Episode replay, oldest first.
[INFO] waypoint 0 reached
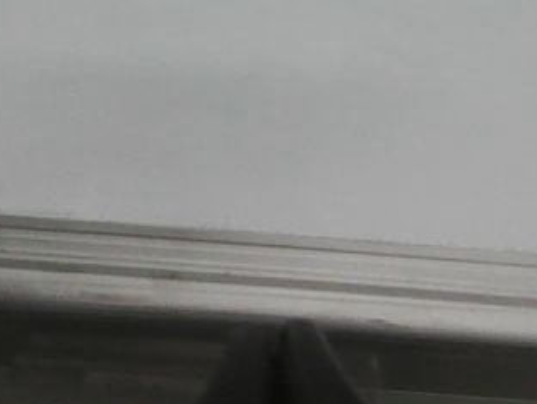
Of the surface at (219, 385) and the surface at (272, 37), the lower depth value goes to the surface at (219, 385).
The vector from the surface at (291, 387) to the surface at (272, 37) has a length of 4.9 in.
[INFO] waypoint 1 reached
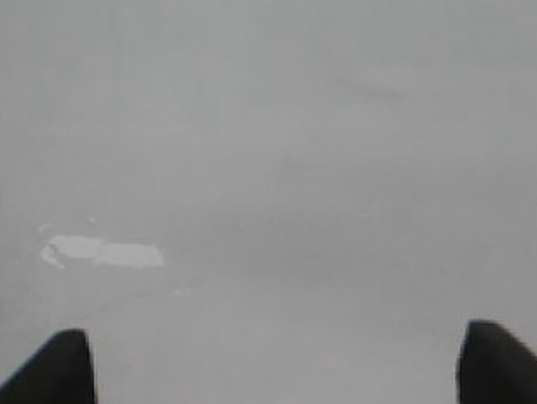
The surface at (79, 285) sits 13.1 in from the camera.
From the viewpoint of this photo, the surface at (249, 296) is 12.0 in away.
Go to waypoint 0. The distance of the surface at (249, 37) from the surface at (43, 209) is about 2.5 in.
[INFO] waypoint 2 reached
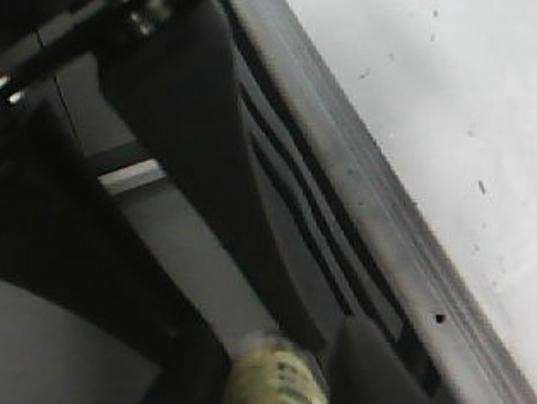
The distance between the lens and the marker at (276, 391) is 3.9 in.
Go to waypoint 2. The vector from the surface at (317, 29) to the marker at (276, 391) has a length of 8.8 in.
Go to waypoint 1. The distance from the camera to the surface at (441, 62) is 10.7 in.
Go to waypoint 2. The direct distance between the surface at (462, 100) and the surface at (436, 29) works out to 1.1 in.
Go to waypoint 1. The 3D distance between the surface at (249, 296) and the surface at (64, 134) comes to 3.9 in.
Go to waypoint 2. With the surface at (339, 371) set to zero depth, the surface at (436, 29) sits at 6.7 in.
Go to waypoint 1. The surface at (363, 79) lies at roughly 11.1 in from the camera.
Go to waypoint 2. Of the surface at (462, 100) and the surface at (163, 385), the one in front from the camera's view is the surface at (163, 385).
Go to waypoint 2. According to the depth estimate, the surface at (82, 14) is 5.1 in from the camera.
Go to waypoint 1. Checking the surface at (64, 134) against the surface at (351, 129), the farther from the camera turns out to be the surface at (64, 134).
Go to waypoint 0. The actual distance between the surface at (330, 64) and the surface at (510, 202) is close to 2.1 in.
